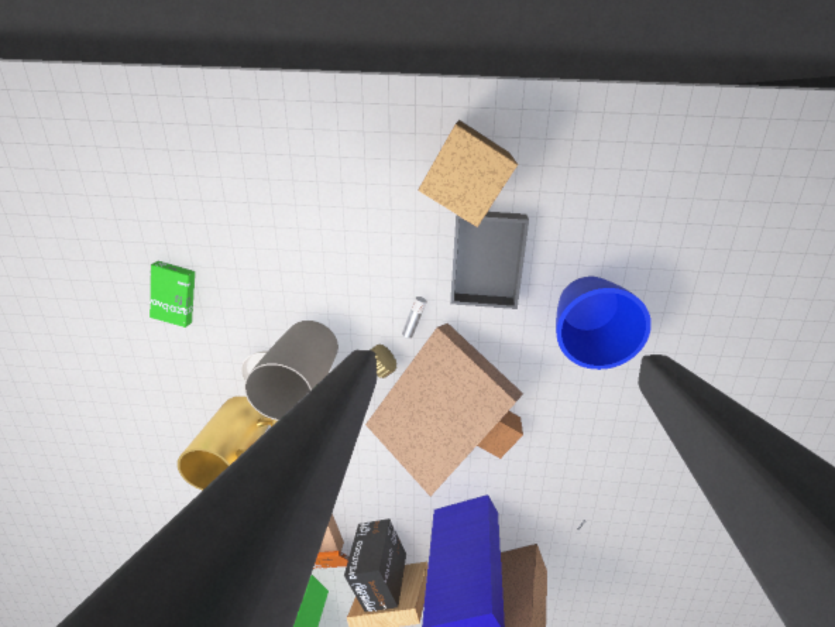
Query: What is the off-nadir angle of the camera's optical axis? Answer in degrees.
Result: 27
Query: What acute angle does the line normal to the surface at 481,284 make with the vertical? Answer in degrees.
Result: 0
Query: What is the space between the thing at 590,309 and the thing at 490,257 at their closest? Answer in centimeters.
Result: 4
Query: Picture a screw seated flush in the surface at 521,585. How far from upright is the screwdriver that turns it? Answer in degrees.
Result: 63
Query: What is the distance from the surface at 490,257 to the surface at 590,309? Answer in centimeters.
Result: 13
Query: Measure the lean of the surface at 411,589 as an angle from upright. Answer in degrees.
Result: 16
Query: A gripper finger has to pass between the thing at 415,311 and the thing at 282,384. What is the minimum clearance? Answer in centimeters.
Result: 8
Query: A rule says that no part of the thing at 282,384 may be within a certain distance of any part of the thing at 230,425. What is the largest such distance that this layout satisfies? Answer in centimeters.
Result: 7
